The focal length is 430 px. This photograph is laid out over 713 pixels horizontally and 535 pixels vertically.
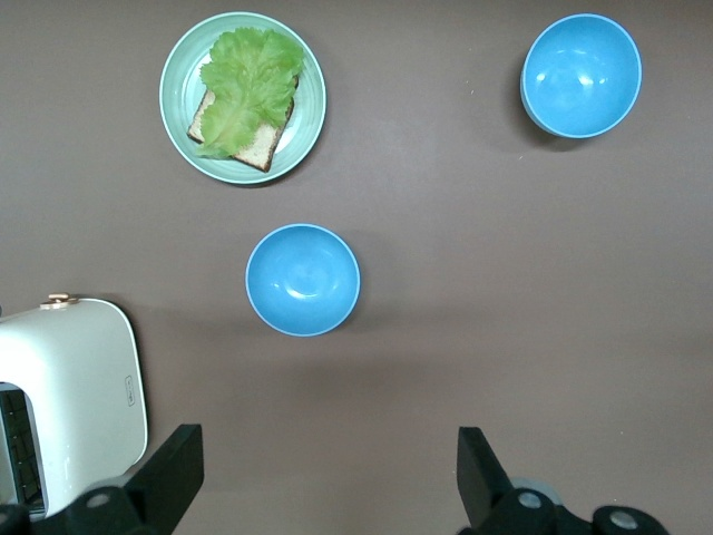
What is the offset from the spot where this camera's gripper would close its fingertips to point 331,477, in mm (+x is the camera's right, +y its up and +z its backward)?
(-29, -222, -431)

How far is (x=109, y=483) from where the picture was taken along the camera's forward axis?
1.633 ft

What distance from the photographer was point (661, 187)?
21.57 inches

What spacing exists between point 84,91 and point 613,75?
65.0 cm

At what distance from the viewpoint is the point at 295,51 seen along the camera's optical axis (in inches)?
20.07

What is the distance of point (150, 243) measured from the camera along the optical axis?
0.559 metres

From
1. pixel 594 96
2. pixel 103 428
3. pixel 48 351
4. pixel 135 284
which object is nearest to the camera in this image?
pixel 48 351

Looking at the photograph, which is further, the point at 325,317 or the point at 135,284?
the point at 135,284

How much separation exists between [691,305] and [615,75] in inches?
12.38

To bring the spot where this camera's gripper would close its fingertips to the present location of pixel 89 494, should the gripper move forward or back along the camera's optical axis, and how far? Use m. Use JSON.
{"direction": "back", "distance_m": 0.059}

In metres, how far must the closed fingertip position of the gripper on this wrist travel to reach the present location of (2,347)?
0.401

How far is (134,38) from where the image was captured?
52.9 cm

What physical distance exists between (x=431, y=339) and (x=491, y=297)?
9.6 cm

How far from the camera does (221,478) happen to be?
0.597m

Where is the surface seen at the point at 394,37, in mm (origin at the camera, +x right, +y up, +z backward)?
(43, 289, -528)

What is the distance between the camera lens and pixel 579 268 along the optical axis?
22.05 inches

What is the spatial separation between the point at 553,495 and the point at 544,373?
177 mm

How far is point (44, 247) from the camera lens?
0.560 meters

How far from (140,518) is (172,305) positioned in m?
0.508

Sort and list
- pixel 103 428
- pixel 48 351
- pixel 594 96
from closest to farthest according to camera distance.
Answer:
1. pixel 48 351
2. pixel 103 428
3. pixel 594 96

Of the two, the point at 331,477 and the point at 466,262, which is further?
the point at 331,477

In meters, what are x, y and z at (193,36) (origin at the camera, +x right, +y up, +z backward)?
(-0.200, 0.283, -0.514)

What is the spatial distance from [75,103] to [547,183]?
1.987 feet

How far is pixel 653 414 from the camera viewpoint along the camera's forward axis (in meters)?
0.583

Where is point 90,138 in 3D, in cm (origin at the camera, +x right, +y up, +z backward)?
(-34.2, 17.0, -54.3)

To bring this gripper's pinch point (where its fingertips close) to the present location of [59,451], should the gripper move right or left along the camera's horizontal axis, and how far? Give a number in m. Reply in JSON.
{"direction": "left", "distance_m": 0.289}
